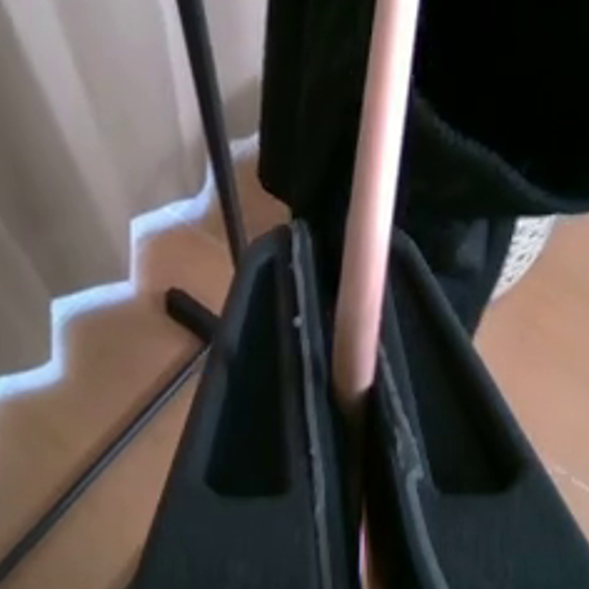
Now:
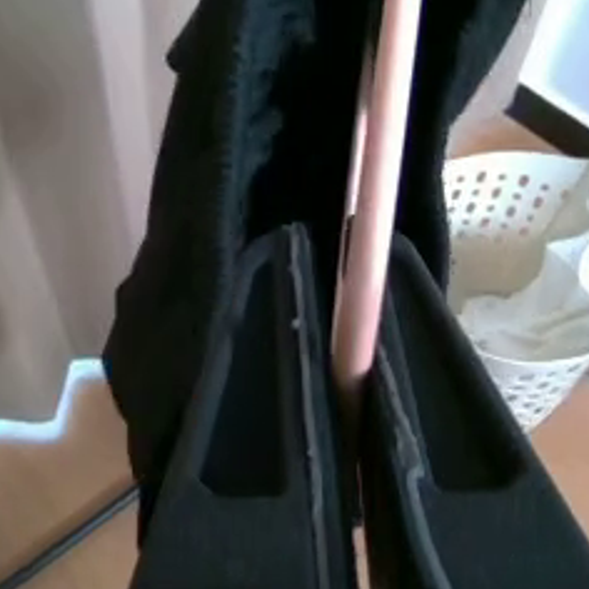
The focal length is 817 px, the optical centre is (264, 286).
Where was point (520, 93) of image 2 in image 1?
out of view
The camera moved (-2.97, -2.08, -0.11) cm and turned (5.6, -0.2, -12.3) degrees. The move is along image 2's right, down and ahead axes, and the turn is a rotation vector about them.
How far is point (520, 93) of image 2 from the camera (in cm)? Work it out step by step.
Same point in image 1: out of view, so can't triangulate
Depth by eye ≈ 161.9 cm
